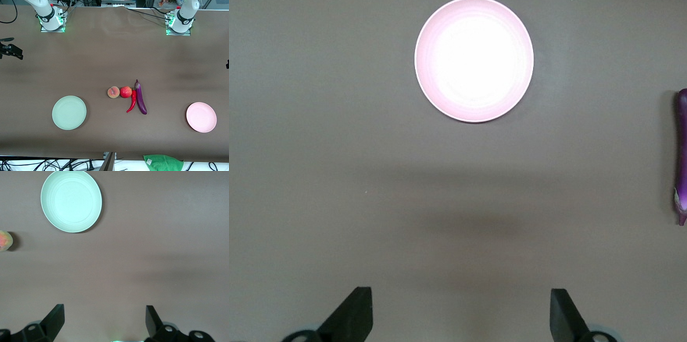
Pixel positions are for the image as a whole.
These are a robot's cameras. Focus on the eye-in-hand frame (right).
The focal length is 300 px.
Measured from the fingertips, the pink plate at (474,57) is 44.1 cm away.
